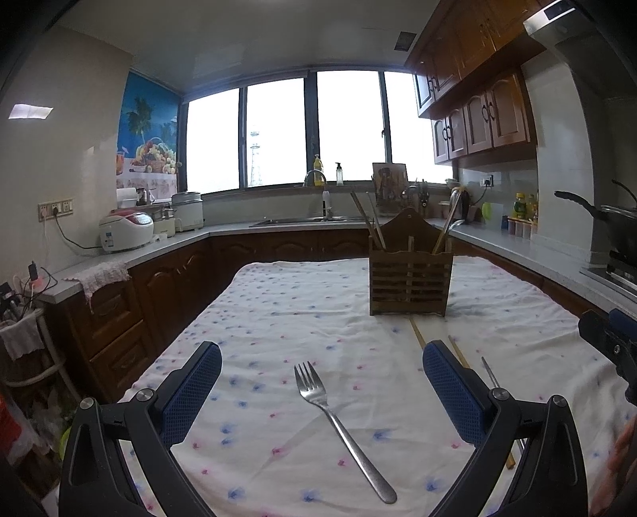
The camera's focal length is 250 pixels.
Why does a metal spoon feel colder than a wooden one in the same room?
Metal conducts heat away from your hand faster than wood does.
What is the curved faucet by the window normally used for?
supplying water to the sink
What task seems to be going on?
putting utensils into a holder
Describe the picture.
A two-fingered gripper faces a fork, some sticks and a wooden holder on a spotted white cloth in a kitchen with brown cabinets and wide windows.
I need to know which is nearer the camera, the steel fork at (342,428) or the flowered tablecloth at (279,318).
the steel fork
